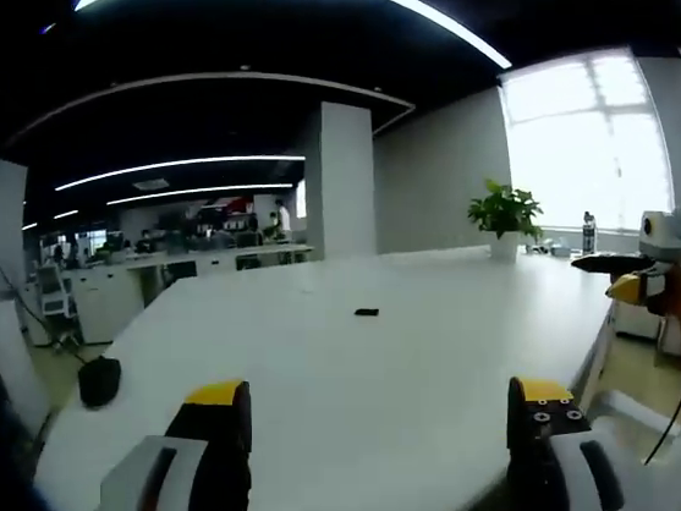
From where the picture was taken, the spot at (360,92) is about 2.78 m away.
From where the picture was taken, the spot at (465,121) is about 2.51 m away.
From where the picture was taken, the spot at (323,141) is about 2.95 m away.
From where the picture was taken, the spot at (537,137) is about 1.82 m away.
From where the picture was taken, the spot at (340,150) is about 3.04 m away.
